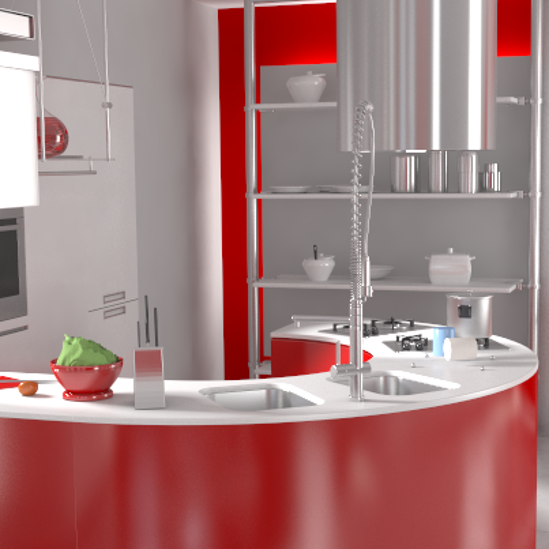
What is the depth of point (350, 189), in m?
6.85
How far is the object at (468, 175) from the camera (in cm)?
662.8
